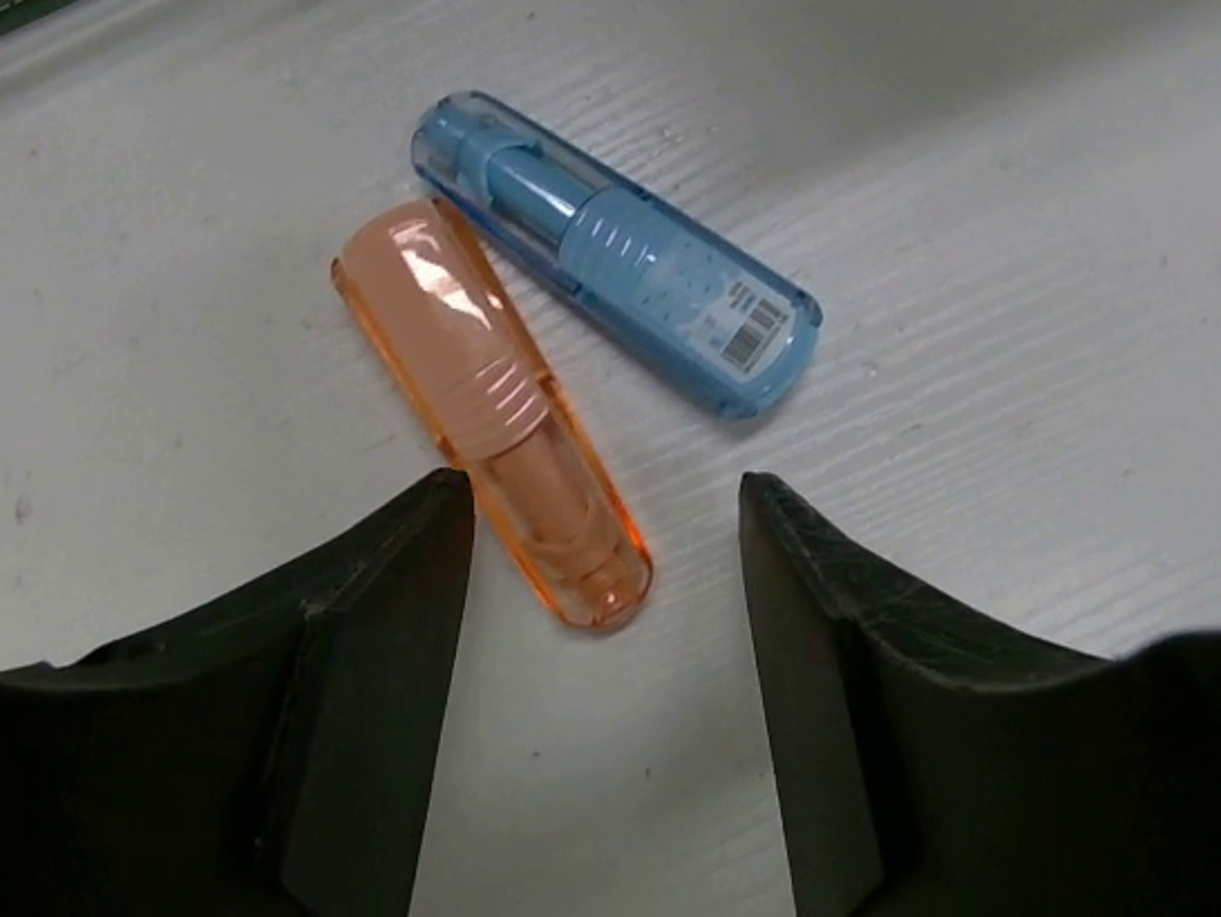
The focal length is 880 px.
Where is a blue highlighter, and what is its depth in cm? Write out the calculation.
Pixel: (716, 323)
Edge pixels: (417, 131), (797, 375)
Apparent size = √((797 − 417)² + (375 − 131)²) = 452 px
True size ≈ 8.5 cm
Distance from the camera = focal length × true size ÷ apparent size = 880 × 8.5 ÷ 452 = 16.5 cm
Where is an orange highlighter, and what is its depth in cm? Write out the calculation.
Pixel: (414, 278)
Edge pixels: (379, 218), (622, 623)
Apparent size = √((622 − 379)² + (623 − 218)²) = 472 px
True size ≈ 8.6 cm
Distance from the camera = focal length × true size ÷ apparent size = 880 × 8.6 ÷ 472 = 16.0 cm
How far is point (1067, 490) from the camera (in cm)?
16.5
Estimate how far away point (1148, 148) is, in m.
0.171
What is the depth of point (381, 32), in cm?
17.6
